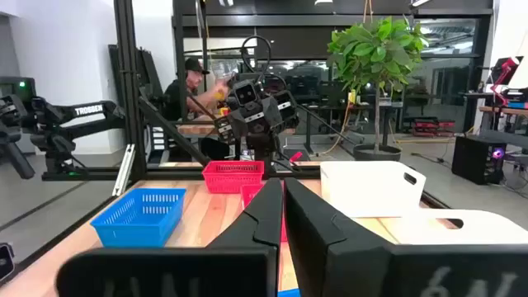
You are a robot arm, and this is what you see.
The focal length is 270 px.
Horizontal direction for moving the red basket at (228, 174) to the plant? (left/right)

right

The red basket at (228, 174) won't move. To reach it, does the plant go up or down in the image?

down

